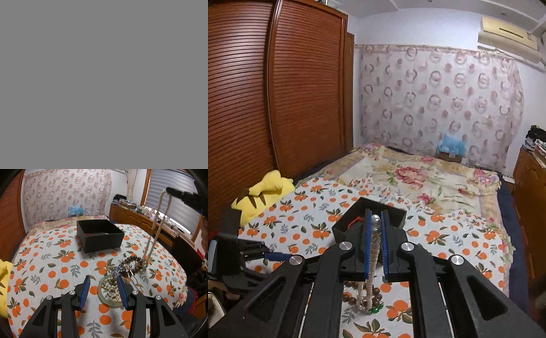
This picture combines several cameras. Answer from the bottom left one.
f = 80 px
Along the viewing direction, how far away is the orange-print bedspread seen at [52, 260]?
About 190 millimetres.
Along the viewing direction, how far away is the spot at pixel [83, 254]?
About 224 millimetres.
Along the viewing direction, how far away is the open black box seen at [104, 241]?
About 227 millimetres.
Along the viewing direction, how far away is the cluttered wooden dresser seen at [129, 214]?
About 1500 millimetres.
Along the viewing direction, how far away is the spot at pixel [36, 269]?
About 158 millimetres.
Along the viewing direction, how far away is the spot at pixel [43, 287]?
About 131 millimetres.
